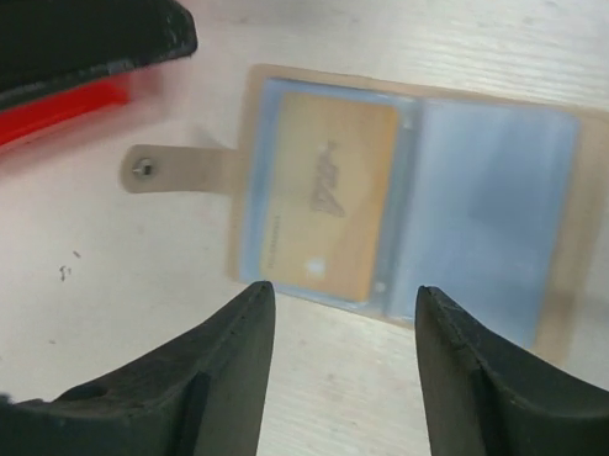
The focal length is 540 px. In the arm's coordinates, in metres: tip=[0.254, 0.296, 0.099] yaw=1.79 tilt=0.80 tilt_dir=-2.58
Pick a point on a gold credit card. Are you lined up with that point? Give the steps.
Gold credit card: at (337, 132)
Where the gripper would land if it went straight down: (409, 247)
Error right in the image ~ -0.035 m
Error up in the image ~ 0.050 m
Image right, in the arm's axes = (cos(yaw), sin(yaw)) = (cos(1.79), sin(1.79)) = (-0.217, 0.976)
Image up, in the arm's axes = (-sin(yaw), cos(yaw)) = (-0.976, -0.217)
Move = error right * image right + error up * image up = -0.035 * (-0.217, 0.976) + 0.050 * (-0.976, -0.217) = (-0.041, -0.045) m
New position = tip + move = (0.254, 0.296) + (-0.041, -0.045) = (0.213, 0.251) m
Length of the move = sqrt((-0.041)**2 + (-0.045)**2) = 0.061 m
Lined up (within 0.02 m)? 0.061 >= 0.02, so no
